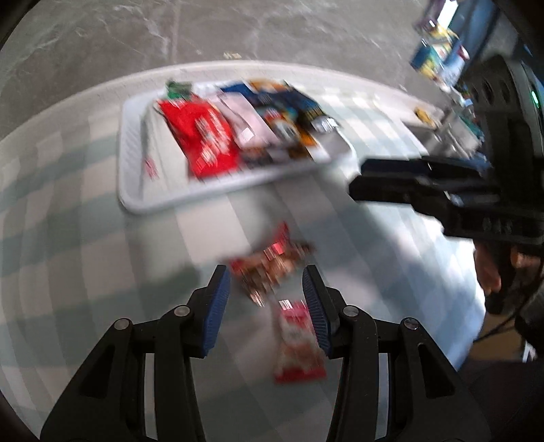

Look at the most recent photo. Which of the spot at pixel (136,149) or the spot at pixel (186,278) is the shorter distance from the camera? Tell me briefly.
Looks like the spot at pixel (186,278).

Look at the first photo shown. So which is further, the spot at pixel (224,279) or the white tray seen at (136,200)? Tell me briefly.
It's the white tray seen at (136,200).

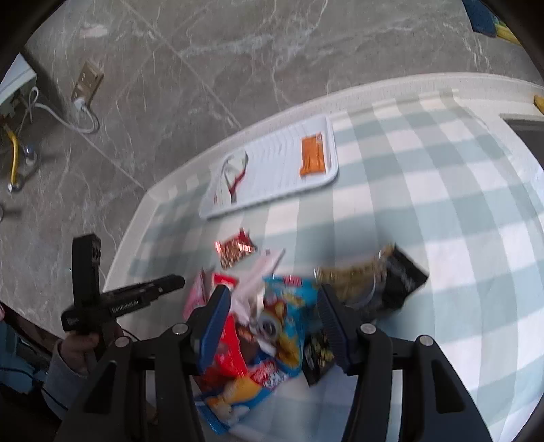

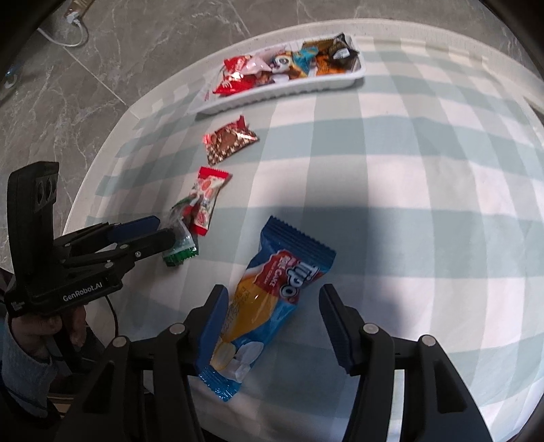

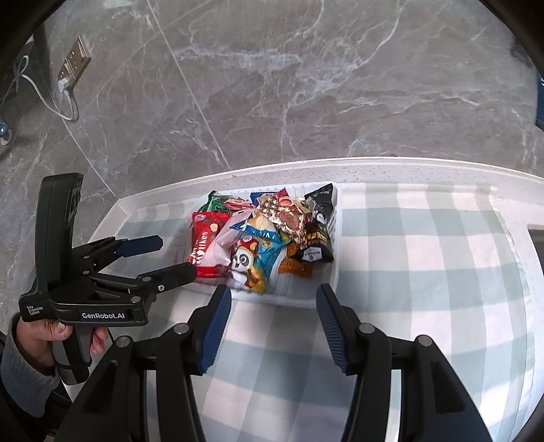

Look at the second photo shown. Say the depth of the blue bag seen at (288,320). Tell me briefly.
0.176 m.

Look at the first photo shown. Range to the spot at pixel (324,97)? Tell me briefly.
About 0.449 m from the camera.

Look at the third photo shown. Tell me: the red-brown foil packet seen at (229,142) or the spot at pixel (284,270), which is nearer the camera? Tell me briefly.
That would be the spot at pixel (284,270).

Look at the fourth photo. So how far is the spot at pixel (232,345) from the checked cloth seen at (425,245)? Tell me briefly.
~0.271 m

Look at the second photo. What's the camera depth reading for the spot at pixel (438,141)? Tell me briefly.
0.221 m or so.

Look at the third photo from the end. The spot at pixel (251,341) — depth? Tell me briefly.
Close to 0.198 m.

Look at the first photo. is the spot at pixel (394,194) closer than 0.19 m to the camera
yes

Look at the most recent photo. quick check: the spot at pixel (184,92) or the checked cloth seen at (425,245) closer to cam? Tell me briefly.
It's the checked cloth seen at (425,245).

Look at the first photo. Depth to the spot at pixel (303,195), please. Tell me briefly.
Roughly 0.265 m from the viewpoint.

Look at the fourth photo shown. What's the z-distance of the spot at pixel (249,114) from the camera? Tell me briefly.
It's 0.272 m away.

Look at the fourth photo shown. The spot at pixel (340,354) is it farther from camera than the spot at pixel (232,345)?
no

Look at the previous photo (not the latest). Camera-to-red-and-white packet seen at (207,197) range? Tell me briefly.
Close to 0.195 m.

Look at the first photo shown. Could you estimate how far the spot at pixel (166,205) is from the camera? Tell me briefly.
About 0.202 m from the camera.

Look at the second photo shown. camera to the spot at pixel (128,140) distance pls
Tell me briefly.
I'd say 0.464 m.

